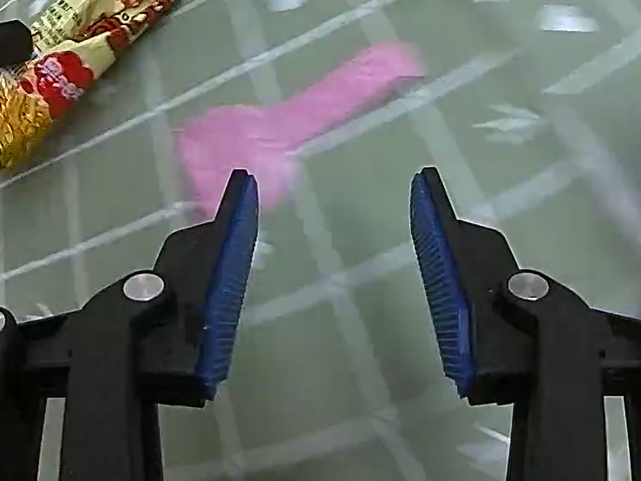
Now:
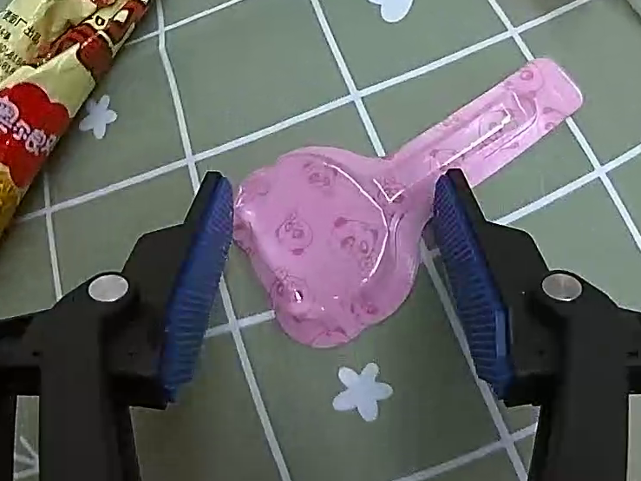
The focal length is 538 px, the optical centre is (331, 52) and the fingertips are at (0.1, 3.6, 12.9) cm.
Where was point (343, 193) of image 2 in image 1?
[245, 134]
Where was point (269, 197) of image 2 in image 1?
[198, 138]
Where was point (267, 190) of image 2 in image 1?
[198, 136]
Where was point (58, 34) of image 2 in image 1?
[95, 21]
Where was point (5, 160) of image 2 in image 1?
[47, 99]
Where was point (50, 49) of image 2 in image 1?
[88, 31]
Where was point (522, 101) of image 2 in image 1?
[371, 61]
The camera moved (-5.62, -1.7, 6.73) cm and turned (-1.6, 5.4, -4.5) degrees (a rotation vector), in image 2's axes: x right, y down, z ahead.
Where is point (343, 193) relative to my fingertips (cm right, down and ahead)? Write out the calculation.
Same point in image 1: (245, 134)
Lens distortion: small
Corrected for the turn = (245, 134) rotated by (1.6, -5.4, 4.5) degrees = (187, 111)
Disparity in x = 187 − 343 = -156 px
Pixels from centre = 187 − 331 = -144 px
Depth = (focal length × move right − pixels from centre × move ahead) ÷ disparity = (538 × (-5.62) − (-144) × 6.73) ÷ (-156) = (-3023.56 − (-969.12)) ÷ (-156) = -2054.44 ÷ (-156) = 13.2 cm
Right of the camera = (x − centre x) × depth ÷ focal length = (343 − 331) × 13.2 ÷ 538 = 0.3 cm
Down from the camera = (y − centre y) × depth ÷ focal length = (193 − 52) × 13.2 ÷ 538 = 3.5 cm
Offset = (right, down, depth) − fingertips = (0.3, 3.5, 13.2) − (0.1, 3.6, 12.9) = (0.2, -0.1, 0.3) cm
Is that point where the fingertips would close? yes
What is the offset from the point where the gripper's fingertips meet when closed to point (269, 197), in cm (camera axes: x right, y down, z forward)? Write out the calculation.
Same point in image 1: (198, 138)
Lens distortion: small
Corrected for the turn = (198, 138) rotated by (1.6, -5.4, 4.5) degrees = (137, 112)
Disparity in x = 137 − 269 = -132 px
Pixels from centre = 137 − 331 = -194 px
Depth = (focal length × move right − pixels from centre × move ahead) ÷ disparity = (538 × (-5.62) − (-194) × 6.73) ÷ (-132) = (-3023.56 − (-1305.62)) ÷ (-132) = -1717.94 ÷ (-132) = 13.0 cm
Right of the camera = (x − centre x) × depth ÷ focal length = (269 − 331) × 13.0 ÷ 538 = -1.5 cm
Down from the camera = (y − centre y) × depth ÷ focal length = (197 − 52) × 13.0 ÷ 538 = 3.5 cm
Offset = (right, down, depth) − fingertips = (-1.5, 3.5, 13.0) − (0.1, 3.6, 12.9) = (-1.6, -0.1, 0.1) cm
Is that point where the fingertips would close? yes
